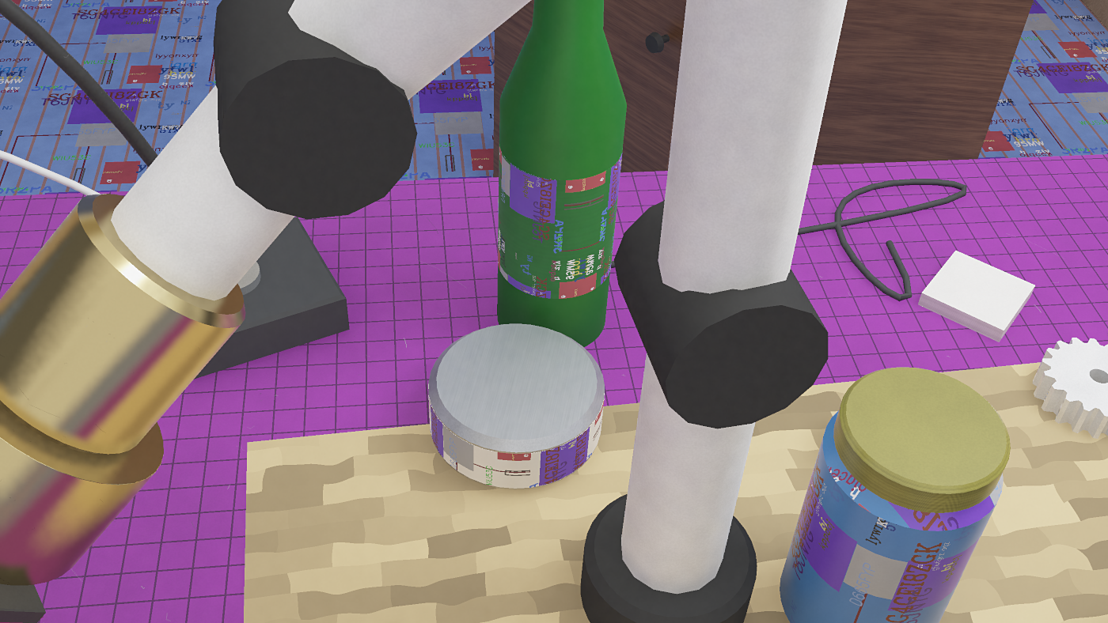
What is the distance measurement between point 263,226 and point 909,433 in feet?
0.794

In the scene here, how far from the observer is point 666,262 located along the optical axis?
37.5 centimetres

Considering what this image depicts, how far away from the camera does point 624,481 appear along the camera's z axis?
1.854 ft

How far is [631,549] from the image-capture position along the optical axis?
47.7 cm

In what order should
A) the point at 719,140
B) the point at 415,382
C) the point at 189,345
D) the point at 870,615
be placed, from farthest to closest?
the point at 415,382
the point at 870,615
the point at 189,345
the point at 719,140

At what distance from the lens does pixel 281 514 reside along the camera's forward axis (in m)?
0.542

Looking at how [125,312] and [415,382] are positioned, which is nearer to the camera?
[125,312]

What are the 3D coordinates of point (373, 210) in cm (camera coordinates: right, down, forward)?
(-10.9, -6.1, 71.0)

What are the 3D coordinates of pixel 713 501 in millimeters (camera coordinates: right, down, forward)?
(60, 71, 440)

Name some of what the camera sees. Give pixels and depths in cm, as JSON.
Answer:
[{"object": "tile", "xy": [977, 296], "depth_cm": 66.2}, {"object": "can", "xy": [515, 405], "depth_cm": 55.0}]

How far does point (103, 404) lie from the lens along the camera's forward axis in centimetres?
35.5

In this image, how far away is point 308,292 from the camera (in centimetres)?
61.4

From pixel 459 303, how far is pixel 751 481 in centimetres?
19.1

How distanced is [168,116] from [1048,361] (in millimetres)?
1981

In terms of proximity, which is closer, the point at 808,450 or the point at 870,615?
the point at 870,615

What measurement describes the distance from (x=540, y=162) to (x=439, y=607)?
8.07 inches

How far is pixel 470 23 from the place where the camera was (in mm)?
317

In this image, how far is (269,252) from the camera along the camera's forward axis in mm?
637
